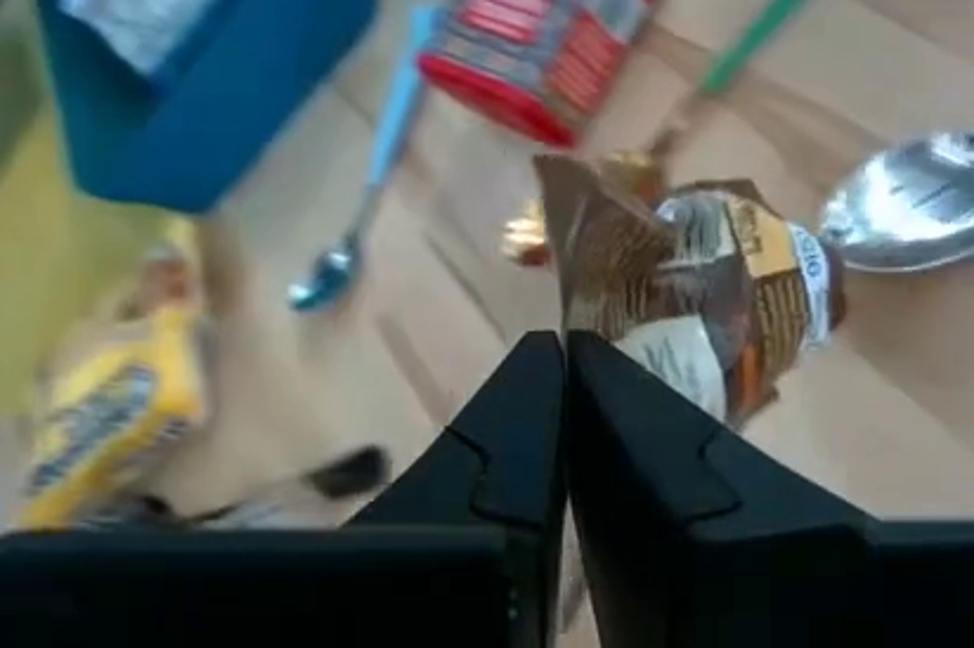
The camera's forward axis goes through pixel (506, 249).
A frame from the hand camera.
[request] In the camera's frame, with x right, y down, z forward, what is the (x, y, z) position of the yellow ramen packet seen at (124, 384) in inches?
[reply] (-7.0, 2.7, 14.2)
